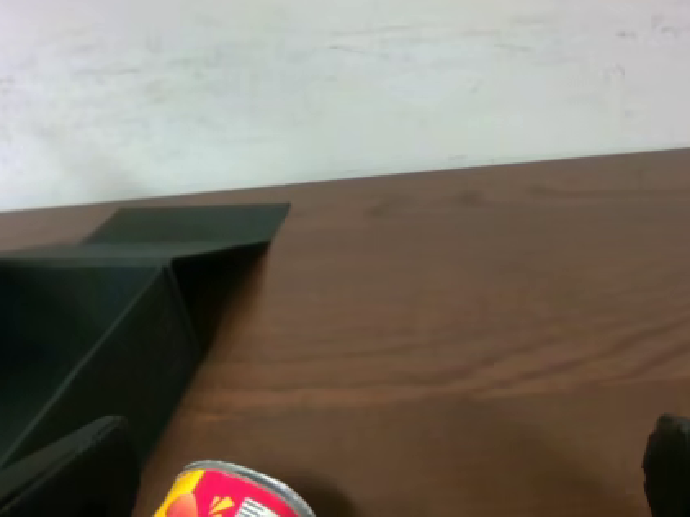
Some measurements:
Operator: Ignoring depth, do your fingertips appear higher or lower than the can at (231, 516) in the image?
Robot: The fingertips are higher in the image.
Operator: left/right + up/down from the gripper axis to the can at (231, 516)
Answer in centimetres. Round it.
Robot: It's 6 centimetres left and 9 centimetres down in the gripper's frame.
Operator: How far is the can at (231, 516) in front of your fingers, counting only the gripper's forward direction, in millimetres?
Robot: Around 63 millimetres forward.
